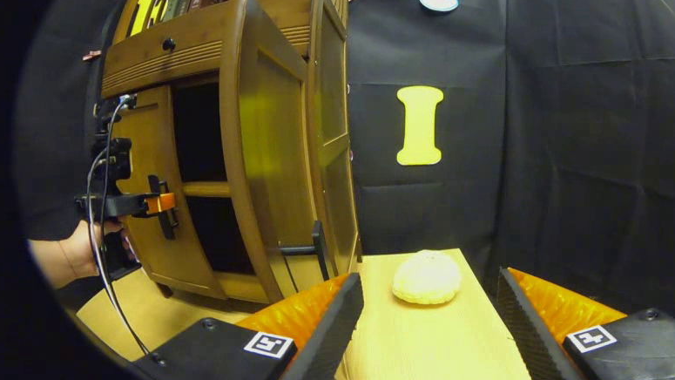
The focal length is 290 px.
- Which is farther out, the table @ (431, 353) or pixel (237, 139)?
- The table @ (431, 353) is further.
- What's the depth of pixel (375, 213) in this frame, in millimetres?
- About 1048 millimetres.
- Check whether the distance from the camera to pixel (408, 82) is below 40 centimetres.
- No
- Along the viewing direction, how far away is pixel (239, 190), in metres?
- The depth is 0.159 metres.
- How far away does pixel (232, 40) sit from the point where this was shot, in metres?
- Estimated at 0.132 metres.
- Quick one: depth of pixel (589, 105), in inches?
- About 19.9 inches from the camera.
